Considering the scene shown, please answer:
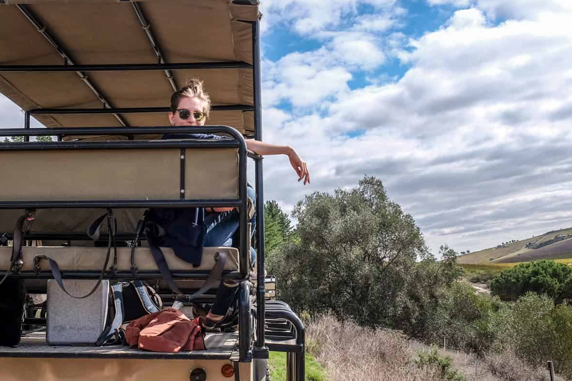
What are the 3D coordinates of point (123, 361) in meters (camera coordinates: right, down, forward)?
(-0.88, 0.92, 3.14)

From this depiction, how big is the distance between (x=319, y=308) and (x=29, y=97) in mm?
26180

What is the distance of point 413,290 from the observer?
31.3 m

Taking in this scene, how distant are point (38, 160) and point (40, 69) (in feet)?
7.51

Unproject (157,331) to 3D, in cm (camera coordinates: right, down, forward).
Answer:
(-68, 75, 313)

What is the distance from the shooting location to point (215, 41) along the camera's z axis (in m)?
4.69

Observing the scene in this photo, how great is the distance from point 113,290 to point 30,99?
303cm

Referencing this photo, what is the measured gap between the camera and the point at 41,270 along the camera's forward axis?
10.3 ft

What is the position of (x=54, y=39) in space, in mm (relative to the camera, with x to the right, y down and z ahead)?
(-1884, -1228, 4748)

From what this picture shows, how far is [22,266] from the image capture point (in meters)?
3.12

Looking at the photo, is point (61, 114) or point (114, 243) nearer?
point (114, 243)

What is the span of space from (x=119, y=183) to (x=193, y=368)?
106 centimetres

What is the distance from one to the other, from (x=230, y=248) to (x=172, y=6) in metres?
1.82

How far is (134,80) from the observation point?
5.76 m

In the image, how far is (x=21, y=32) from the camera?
4486 millimetres

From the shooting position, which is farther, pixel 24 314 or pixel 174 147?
pixel 24 314

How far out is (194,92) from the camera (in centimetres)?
396

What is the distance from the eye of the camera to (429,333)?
102 ft

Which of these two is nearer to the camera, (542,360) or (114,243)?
(114,243)

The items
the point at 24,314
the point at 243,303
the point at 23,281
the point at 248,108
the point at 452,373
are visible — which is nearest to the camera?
the point at 243,303

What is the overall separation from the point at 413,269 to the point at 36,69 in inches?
1108

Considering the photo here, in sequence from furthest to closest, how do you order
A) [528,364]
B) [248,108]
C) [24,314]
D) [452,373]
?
[528,364]
[452,373]
[248,108]
[24,314]

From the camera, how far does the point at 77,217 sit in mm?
3649
